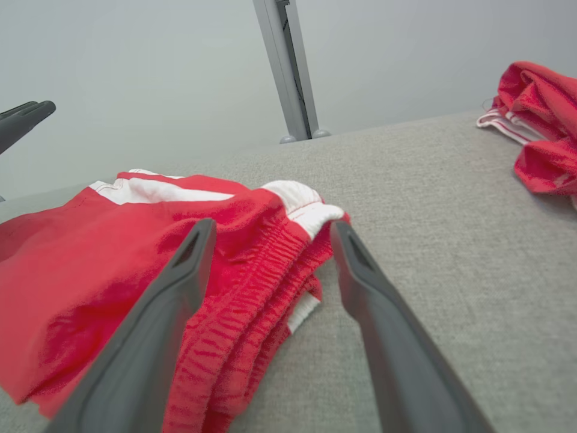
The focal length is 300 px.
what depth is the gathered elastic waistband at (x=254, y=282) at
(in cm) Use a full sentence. The camera sees the gathered elastic waistband at (x=254, y=282) at a depth of 12.2 cm.
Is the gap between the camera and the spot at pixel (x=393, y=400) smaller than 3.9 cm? Nope
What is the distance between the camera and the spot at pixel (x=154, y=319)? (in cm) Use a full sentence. The camera sees the spot at pixel (x=154, y=319) at a depth of 6.7 cm.
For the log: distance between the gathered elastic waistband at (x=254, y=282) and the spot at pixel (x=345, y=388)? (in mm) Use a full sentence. The Euclidean distance from the gathered elastic waistband at (x=254, y=282) to the spot at pixel (x=345, y=388) measures 55 mm.
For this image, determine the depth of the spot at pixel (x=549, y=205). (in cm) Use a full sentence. The spot at pixel (x=549, y=205) lies at roughly 16.2 cm from the camera.
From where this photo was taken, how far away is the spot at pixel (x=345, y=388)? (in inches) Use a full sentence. Relative to the camera, the spot at pixel (x=345, y=388) sits at a depth of 4.6 in.
